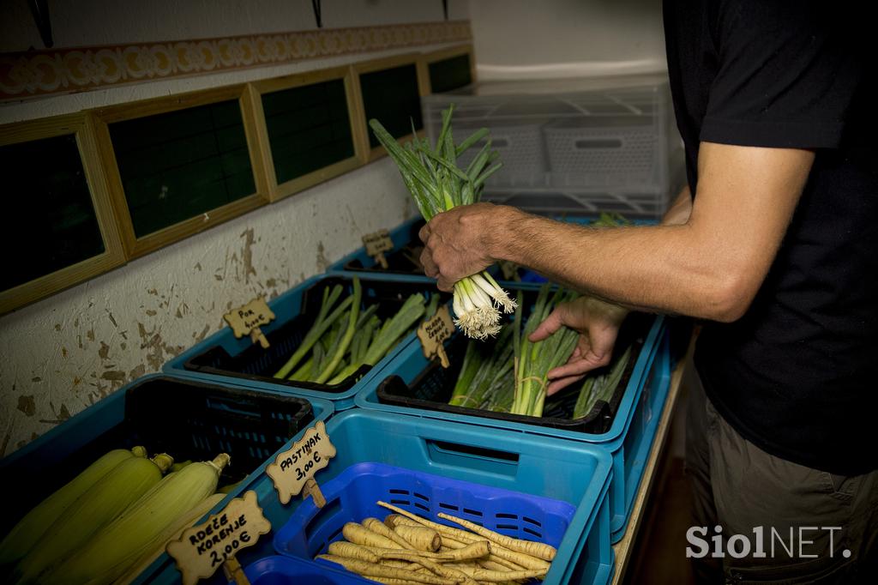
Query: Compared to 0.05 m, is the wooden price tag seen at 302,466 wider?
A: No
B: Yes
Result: B
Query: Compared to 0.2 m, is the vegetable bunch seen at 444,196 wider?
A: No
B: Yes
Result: A
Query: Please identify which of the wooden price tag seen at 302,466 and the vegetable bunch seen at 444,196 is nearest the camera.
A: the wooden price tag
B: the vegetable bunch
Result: A
